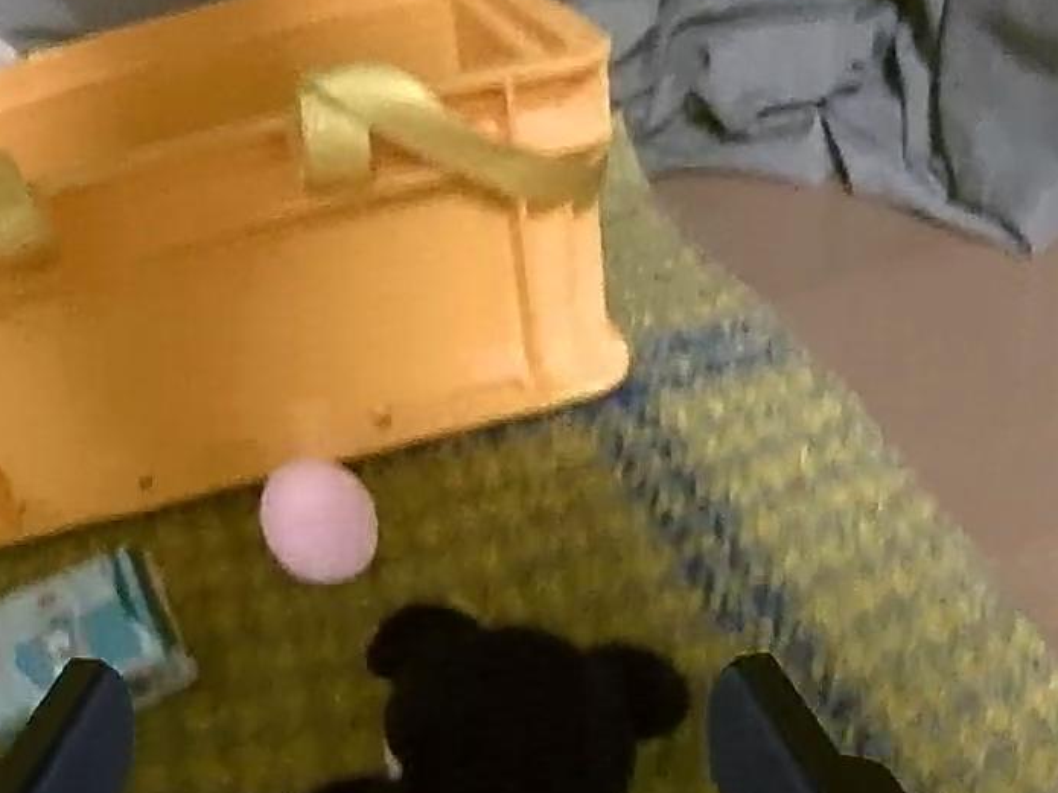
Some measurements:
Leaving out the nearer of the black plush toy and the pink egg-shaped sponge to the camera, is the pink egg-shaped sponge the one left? yes
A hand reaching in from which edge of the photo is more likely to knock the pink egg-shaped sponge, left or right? left
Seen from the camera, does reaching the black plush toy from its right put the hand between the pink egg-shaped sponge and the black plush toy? no
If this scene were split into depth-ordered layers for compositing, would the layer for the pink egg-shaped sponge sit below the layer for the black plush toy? yes
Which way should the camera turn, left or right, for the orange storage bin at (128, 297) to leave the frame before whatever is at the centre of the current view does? right
